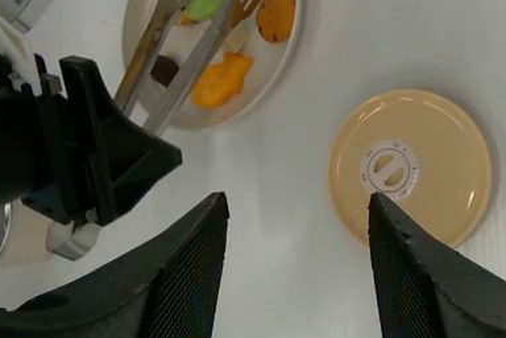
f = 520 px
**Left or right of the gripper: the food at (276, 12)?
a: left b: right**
a

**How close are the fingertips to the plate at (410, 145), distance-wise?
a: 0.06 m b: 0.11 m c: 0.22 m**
c

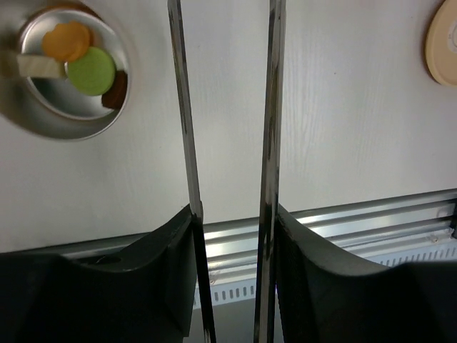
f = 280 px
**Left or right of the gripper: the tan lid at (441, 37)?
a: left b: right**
b

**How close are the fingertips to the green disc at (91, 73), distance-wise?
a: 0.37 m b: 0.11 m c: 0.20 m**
c

